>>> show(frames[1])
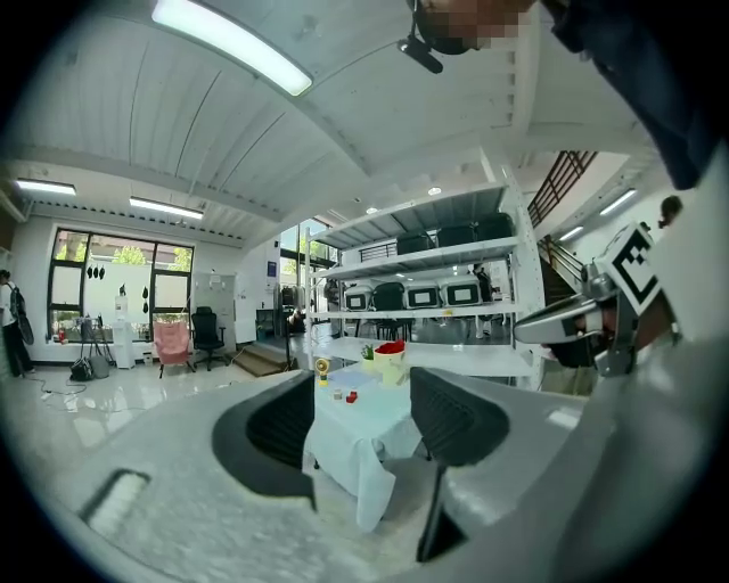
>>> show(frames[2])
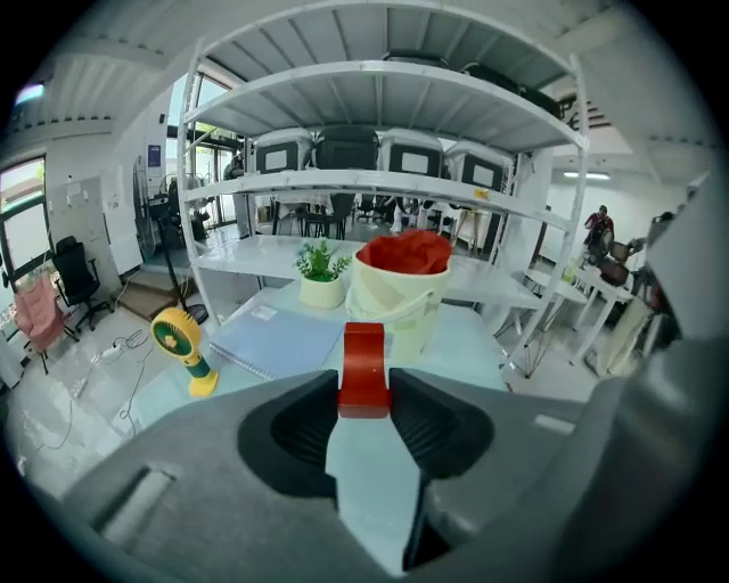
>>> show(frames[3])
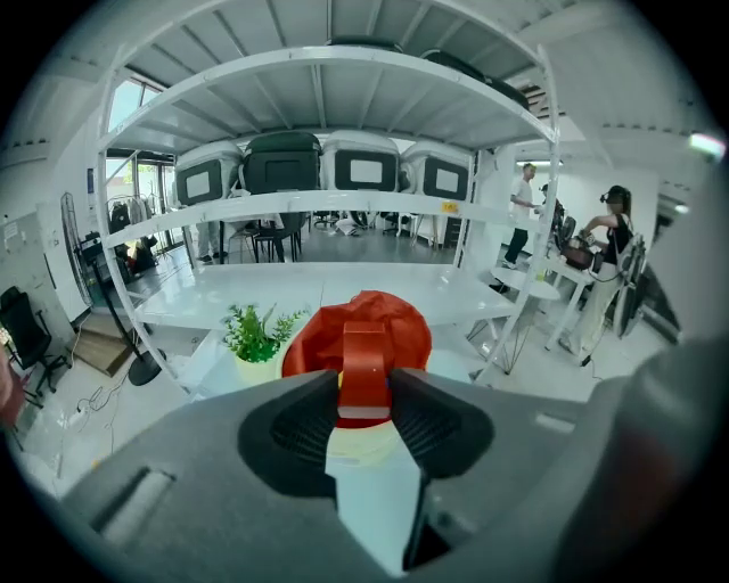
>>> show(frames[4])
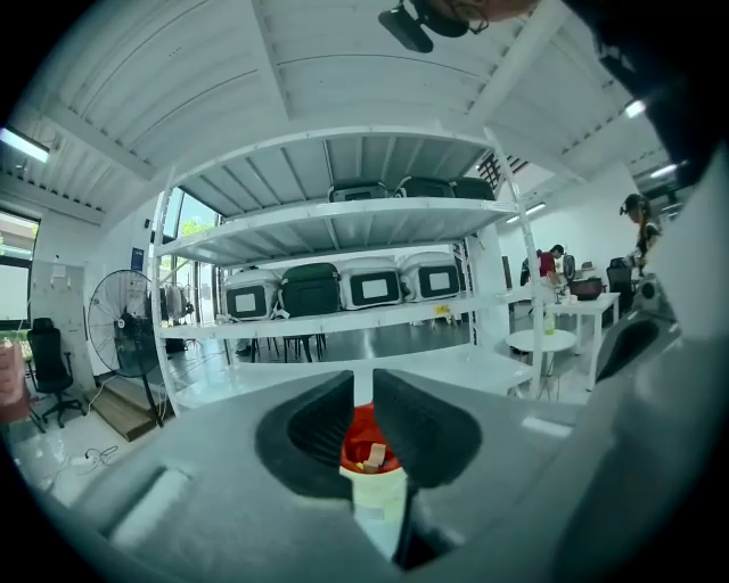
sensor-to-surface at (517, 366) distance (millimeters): 711
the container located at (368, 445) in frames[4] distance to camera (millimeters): 292
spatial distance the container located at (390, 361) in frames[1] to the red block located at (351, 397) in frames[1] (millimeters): 270
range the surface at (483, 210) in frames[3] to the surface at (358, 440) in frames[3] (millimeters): 652
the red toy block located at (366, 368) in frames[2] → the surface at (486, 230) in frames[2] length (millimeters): 3708
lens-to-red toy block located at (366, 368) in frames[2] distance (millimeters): 109
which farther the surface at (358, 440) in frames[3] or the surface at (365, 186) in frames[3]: surface at (365, 186) in frames[3]
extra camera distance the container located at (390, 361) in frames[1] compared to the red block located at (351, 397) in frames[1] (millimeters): 130
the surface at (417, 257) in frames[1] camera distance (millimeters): 1218
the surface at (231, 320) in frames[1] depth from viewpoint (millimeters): 3243
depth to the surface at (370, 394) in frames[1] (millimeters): 782
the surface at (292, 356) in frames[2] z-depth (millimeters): 310
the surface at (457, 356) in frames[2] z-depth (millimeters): 339
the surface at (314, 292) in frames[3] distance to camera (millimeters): 735
